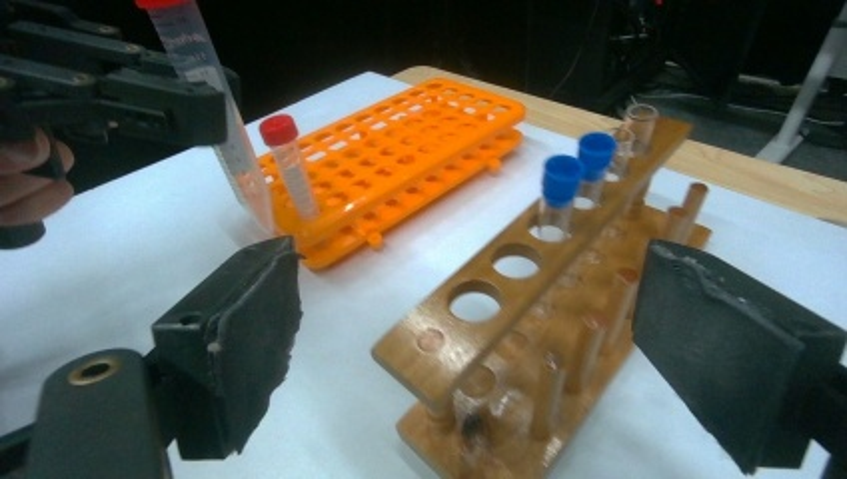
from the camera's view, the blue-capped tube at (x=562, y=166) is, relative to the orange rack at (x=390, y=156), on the right.
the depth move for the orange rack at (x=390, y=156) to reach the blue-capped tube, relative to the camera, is closer
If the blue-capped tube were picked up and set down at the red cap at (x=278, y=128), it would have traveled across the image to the left.
